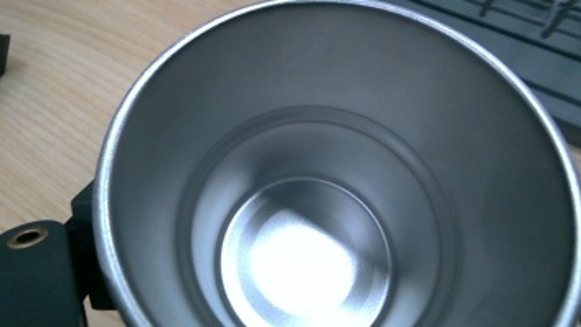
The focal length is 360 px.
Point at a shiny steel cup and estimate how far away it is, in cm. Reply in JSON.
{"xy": [339, 170], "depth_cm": 11.9}
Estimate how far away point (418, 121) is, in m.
0.084
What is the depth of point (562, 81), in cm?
17.5
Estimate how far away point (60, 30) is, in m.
0.235
